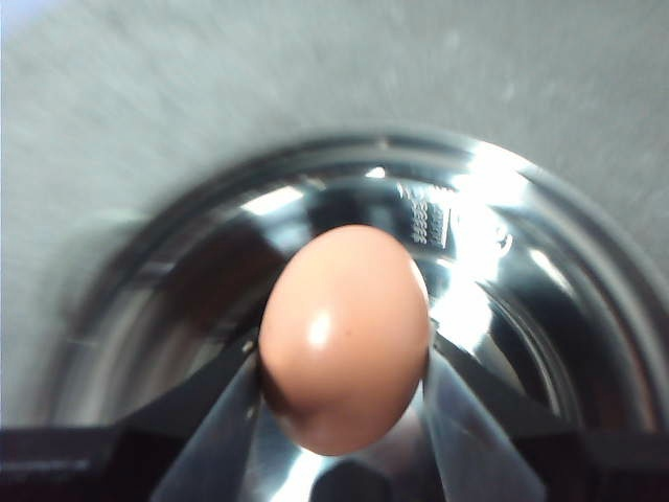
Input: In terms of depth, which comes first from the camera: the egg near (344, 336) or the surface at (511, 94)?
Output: the egg near (344, 336)
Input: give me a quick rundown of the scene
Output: The gripper's two fingers are holding a brown egg over a shiny, round metal bowl. The bowl sits on a grey surface, and parts of the image are blurred.
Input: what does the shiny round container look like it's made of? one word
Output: Metal
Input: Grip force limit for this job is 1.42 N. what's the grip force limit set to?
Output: The grip force limit is 1.42 N.
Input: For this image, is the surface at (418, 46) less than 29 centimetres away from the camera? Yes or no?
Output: no
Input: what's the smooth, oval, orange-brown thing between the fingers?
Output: It's an egg.
